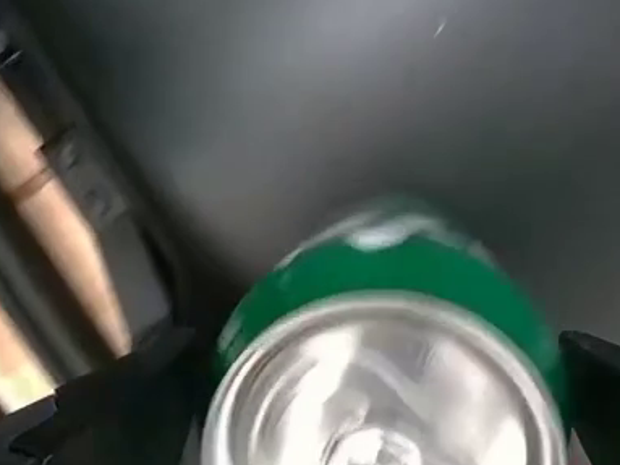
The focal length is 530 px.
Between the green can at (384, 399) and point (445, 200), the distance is 127 millimeters.
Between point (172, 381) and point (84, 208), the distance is 120 millimeters.
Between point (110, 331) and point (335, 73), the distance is 131 millimeters.
